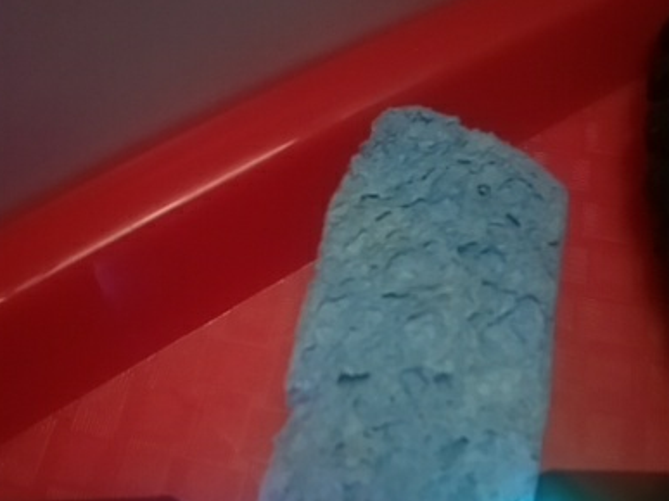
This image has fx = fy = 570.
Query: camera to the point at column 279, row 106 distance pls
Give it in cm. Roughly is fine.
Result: 8 cm
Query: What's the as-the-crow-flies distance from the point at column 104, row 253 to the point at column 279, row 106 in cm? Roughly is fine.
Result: 3 cm
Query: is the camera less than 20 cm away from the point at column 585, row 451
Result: yes
